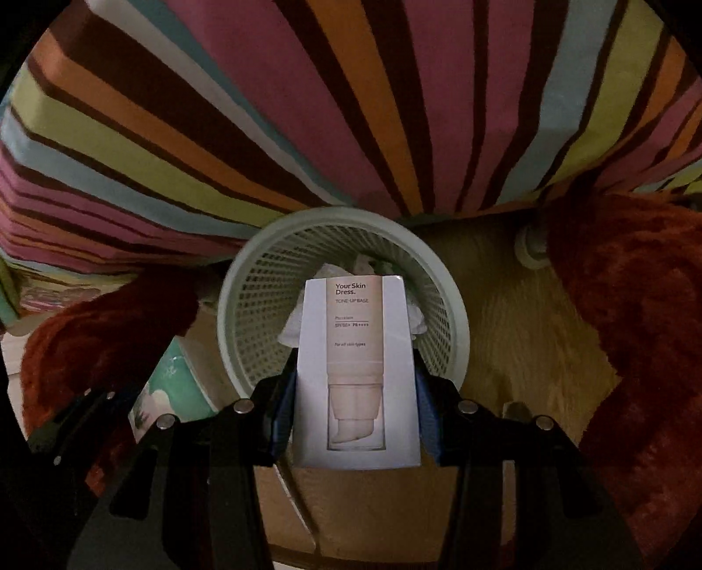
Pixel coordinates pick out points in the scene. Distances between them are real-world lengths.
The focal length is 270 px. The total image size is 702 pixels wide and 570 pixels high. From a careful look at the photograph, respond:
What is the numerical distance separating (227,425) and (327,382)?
44 mm

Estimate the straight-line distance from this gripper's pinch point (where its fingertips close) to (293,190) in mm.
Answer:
121

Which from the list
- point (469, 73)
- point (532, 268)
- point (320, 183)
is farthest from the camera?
point (532, 268)

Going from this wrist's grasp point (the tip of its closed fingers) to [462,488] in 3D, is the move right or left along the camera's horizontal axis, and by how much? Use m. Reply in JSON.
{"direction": "right", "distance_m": 0.023}

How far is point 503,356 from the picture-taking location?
41.7 centimetres

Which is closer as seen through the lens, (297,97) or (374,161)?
(297,97)

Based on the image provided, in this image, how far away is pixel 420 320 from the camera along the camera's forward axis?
1.070 ft

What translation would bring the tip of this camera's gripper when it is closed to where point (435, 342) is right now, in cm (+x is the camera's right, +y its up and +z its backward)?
(8.7, -2.5, -15.9)

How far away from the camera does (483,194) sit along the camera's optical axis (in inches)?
8.68

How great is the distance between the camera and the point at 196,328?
1.793ft

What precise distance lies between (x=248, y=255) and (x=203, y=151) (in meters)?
0.144

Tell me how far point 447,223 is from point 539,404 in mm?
394

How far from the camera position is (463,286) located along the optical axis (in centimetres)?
42.7

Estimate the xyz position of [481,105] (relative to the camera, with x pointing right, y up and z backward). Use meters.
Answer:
(0.060, 0.087, -0.097)

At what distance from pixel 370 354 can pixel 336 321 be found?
0.068 ft

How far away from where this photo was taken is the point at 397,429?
0.090 metres

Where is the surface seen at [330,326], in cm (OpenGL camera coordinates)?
(-1.1, -1.7, -11.3)

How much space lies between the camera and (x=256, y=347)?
0.303 metres

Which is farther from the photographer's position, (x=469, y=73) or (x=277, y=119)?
(x=277, y=119)

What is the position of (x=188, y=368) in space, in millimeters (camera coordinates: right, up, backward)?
(-78, -38, -103)

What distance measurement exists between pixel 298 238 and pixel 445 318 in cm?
16.1

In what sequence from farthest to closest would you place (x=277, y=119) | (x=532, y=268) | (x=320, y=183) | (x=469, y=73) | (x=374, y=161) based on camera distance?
(x=532, y=268), (x=320, y=183), (x=374, y=161), (x=277, y=119), (x=469, y=73)

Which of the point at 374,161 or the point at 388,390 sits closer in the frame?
the point at 388,390

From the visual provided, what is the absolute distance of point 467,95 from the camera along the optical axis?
0.299 ft

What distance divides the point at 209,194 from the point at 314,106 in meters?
0.096

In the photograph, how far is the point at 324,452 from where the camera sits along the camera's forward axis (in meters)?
0.086

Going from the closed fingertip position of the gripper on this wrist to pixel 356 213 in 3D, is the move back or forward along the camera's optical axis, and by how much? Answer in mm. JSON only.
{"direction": "forward", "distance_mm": 88}
